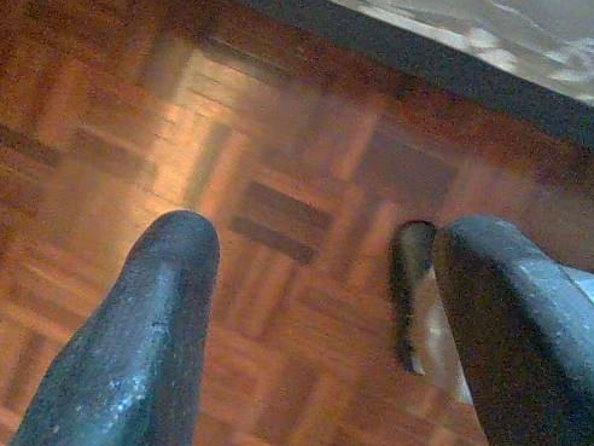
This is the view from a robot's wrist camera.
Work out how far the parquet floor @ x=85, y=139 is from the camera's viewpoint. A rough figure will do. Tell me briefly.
66 centimeters.
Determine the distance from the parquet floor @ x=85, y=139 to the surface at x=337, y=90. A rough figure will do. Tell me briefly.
Around 35 centimeters, point to point.
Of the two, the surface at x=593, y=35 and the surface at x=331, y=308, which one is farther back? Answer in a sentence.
The surface at x=331, y=308 is the farther one.
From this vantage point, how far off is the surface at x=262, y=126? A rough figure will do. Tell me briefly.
65 centimeters or so.
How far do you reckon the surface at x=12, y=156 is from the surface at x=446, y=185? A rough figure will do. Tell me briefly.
Somewhere around 60 centimeters.
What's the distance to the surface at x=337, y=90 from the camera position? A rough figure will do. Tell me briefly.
Around 65 centimeters.
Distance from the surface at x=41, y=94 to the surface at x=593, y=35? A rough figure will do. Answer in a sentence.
It's about 65 centimeters.
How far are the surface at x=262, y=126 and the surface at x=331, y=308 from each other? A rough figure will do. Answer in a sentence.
That's roughly 26 centimeters.
